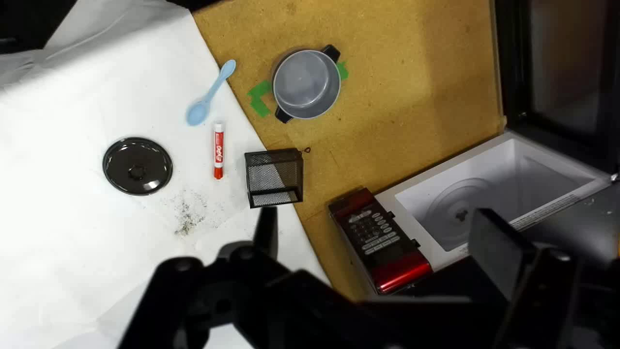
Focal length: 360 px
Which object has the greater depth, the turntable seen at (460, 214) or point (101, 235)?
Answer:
the turntable seen at (460, 214)
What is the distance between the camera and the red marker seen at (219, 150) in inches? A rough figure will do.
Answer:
27 inches
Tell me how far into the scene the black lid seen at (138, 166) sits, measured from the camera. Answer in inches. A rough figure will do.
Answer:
26 inches
